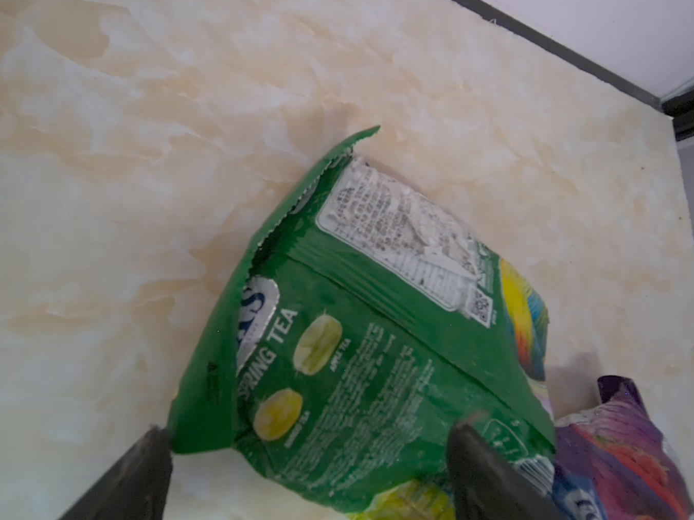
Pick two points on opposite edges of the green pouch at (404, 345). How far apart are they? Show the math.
True size ≈ 10.6 cm
Opposite edges: (333, 507), (459, 223)
Size in pixels = sqrt((459 - 333)^2 + (507 - 223)^2) = 311 px
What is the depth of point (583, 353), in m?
0.202
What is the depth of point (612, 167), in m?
0.250
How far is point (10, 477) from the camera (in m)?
0.102
